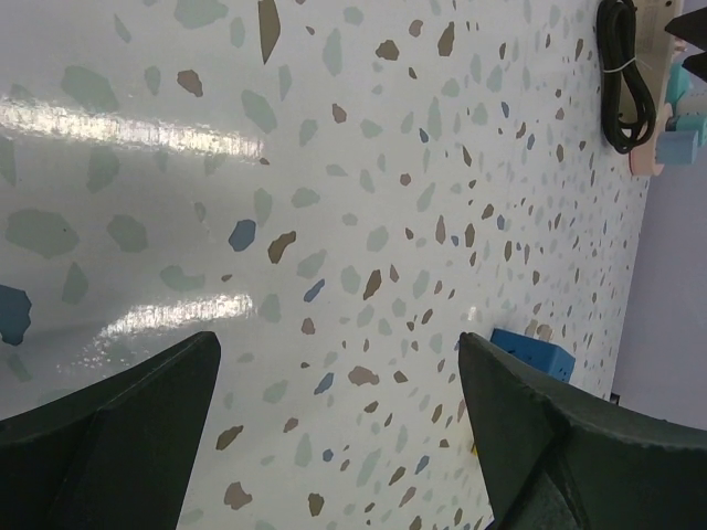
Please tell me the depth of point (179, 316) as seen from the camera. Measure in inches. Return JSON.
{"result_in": 7.1}
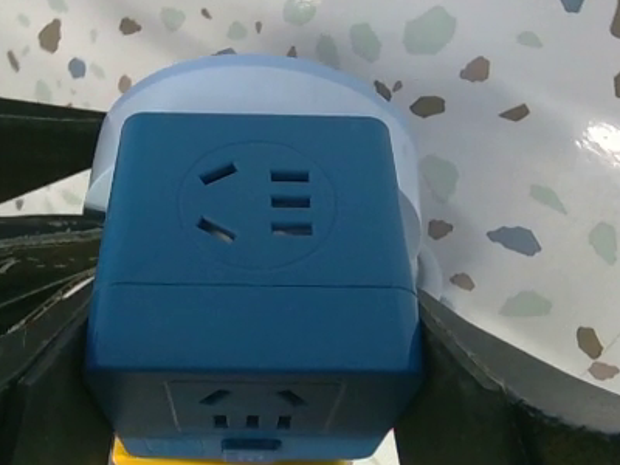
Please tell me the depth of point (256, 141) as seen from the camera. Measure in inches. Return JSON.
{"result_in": 4.9}
